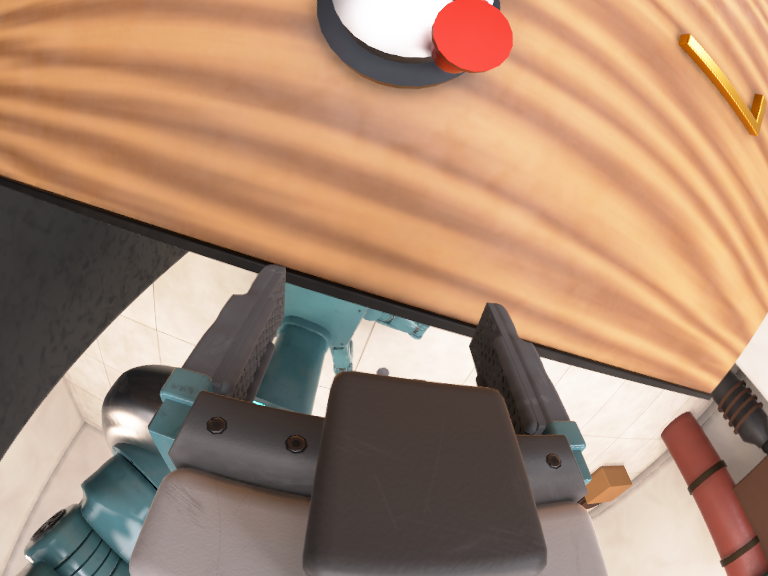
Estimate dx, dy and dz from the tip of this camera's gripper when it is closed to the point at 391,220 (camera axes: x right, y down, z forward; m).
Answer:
(0.005, -0.054, 0.054)

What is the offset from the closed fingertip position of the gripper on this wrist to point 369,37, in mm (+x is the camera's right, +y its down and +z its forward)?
(-6, -123, -37)

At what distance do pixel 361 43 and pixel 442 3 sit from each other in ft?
0.14

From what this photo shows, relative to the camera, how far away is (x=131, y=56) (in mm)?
147

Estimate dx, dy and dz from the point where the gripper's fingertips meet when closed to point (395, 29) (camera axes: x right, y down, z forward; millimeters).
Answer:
(5, -125, -41)

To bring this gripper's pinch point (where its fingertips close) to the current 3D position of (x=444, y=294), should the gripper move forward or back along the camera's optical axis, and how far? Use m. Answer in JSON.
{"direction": "forward", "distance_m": 0.080}

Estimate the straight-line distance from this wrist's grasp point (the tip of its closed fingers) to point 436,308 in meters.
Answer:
0.10

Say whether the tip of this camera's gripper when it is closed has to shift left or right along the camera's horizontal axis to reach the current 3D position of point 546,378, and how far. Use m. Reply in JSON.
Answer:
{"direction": "right", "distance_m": 0.060}

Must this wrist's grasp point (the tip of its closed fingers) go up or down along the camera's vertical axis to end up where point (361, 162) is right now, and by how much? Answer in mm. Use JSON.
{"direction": "up", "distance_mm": 87}

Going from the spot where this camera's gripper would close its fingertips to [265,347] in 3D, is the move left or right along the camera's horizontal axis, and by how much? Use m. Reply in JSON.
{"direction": "left", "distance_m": 0.049}

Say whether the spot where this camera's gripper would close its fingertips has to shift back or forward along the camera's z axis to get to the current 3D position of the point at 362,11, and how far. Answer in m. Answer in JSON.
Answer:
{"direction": "back", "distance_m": 0.045}

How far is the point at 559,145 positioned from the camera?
0.599 feet

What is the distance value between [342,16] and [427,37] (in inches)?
1.58

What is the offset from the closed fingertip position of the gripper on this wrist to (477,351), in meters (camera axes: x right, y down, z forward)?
(0.045, 0.020, -0.005)

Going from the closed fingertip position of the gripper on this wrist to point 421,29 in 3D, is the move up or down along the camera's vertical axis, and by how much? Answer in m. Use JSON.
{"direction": "up", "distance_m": 0.124}

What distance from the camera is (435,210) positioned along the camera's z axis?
0.21 metres

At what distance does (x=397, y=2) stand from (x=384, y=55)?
2.9 cm

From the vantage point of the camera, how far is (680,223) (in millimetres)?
202

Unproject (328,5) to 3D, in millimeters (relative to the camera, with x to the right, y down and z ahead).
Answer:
(-29, -150, 130)

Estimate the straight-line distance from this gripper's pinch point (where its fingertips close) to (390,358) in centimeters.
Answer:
129.2
